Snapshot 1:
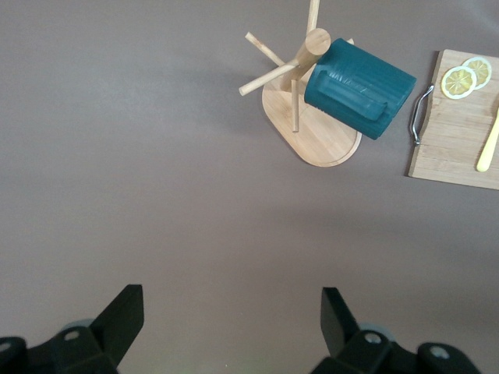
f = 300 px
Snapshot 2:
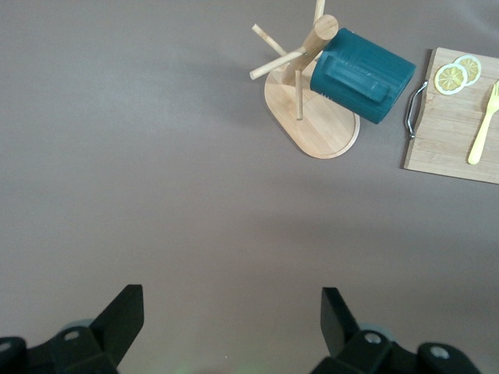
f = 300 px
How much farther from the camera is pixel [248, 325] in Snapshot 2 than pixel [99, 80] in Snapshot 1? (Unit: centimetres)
11.5 cm
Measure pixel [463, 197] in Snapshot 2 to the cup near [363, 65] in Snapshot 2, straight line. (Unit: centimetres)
49.0 cm
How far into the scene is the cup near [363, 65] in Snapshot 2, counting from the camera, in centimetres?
32.6 cm
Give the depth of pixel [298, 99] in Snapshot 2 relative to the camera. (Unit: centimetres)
45.2 cm
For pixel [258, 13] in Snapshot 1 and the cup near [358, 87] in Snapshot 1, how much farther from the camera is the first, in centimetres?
24.1 cm
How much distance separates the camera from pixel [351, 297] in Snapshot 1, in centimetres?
65.8 cm
